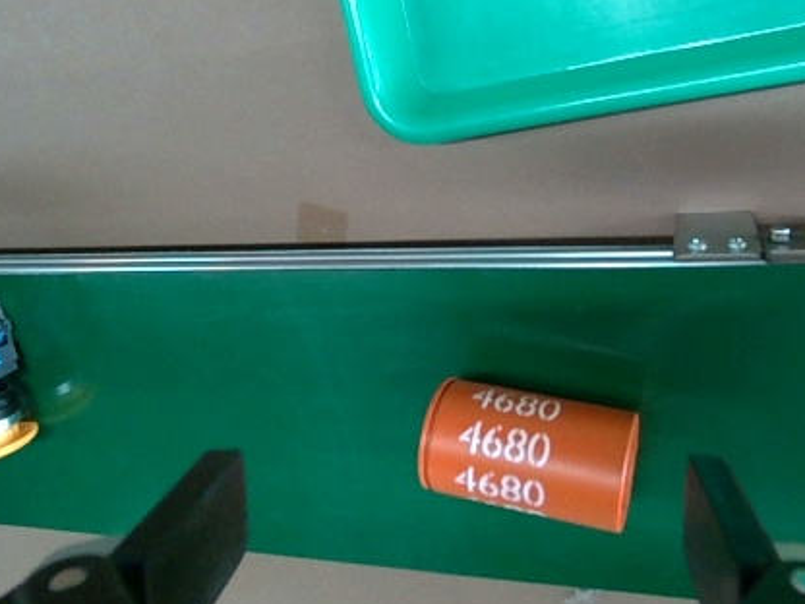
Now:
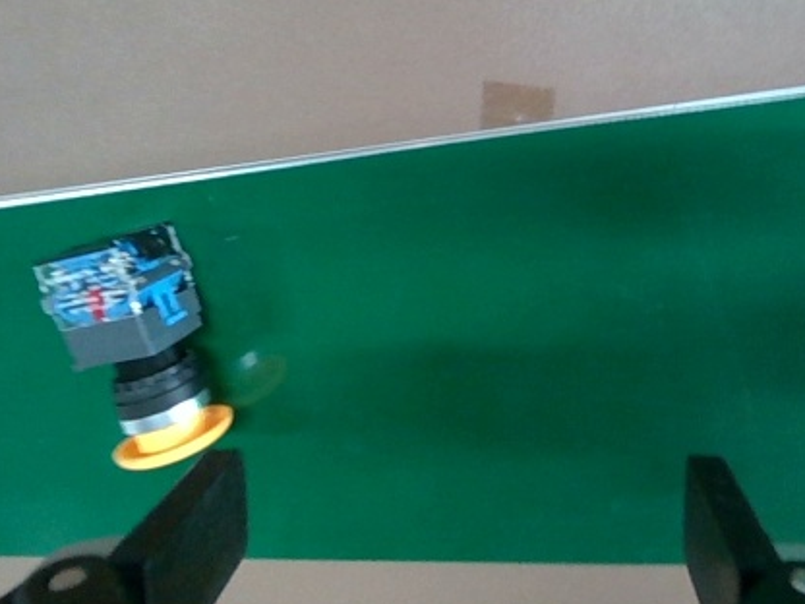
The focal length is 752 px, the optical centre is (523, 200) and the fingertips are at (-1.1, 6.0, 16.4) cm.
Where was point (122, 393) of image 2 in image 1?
out of view
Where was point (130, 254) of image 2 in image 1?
out of view
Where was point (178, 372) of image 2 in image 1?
out of view
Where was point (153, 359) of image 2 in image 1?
out of view
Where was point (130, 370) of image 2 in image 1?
out of view
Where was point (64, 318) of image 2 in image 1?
out of view
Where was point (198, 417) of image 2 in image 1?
[8, 431]
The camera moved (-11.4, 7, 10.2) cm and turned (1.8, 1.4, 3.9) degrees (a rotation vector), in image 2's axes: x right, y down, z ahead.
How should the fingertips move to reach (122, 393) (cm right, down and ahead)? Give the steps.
Same point in image 1: out of view, so can't triangulate
Depth ≈ 25.5 cm
Right of the camera ≈ -13.8 cm
Down from the camera ≈ 6.6 cm
From the fingertips = (right, down, depth) - fingertips = (-13.8, 6.6, 25.5) - (-1.1, 6.0, 16.4) = (-12.7, 0.6, 9.1) cm
Between the fingers? no
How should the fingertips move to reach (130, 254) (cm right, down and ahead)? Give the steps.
Same point in image 1: out of view, so can't triangulate
Depth ≈ 24.9 cm
Right of the camera ≈ -13.2 cm
Down from the camera ≈ 1.8 cm
From the fingertips = (right, down, depth) - fingertips = (-13.2, 1.8, 24.9) - (-1.1, 6.0, 16.4) = (-12.1, -4.2, 8.5) cm
Between the fingers? no
